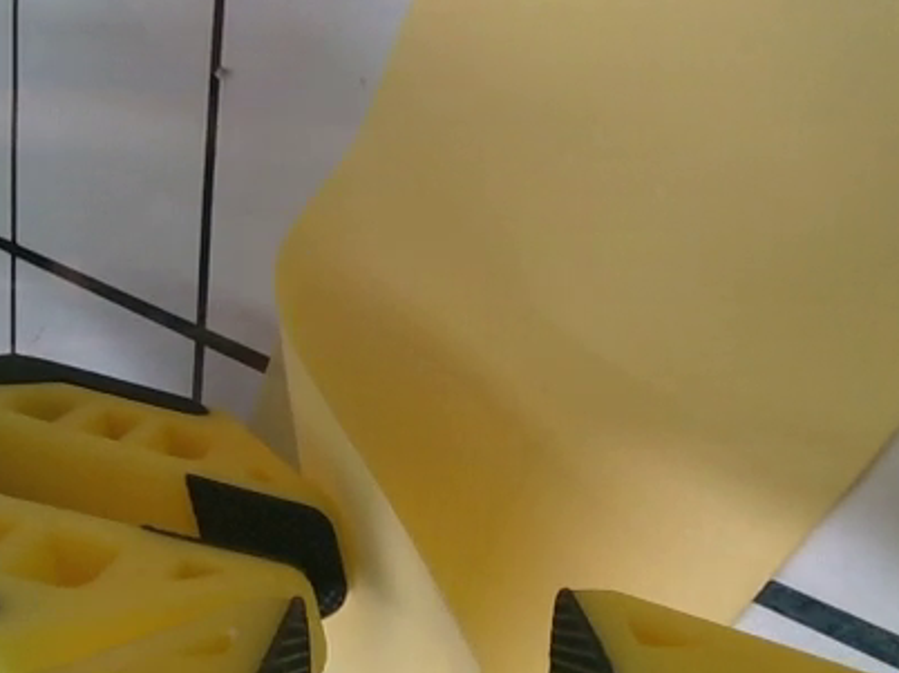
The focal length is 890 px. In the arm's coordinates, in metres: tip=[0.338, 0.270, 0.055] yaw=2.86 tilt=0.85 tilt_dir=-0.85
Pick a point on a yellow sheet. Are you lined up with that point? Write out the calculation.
Yellow sheet: at (754, 92)
Spot straight below the gripper: (640, 545)
Offset right in the picture ~ 0.018 m
Offset up in the picture ~ 0.059 m
Picture right, in the arm's axes = (cos(yaw), sin(yaw)) = (cos(2.86), sin(2.86)) = (-0.961, 0.278)
Picture up, in the arm's axes = (-sin(yaw), cos(yaw)) = (-0.278, -0.961)
Move = offset right * picture right + offset up * picture up = 0.018 * (-0.961, 0.278) + 0.059 * (-0.278, -0.961) = (-0.034, -0.052) m
New position = tip + move = (0.338, 0.270) + (-0.034, -0.052) = (0.304, 0.218) m
Length of the move = sqrt((-0.034)**2 + (-0.052)**2) = 0.062 m
Lined up (within 0.02 m)? 0.062 >= 0.02, so no
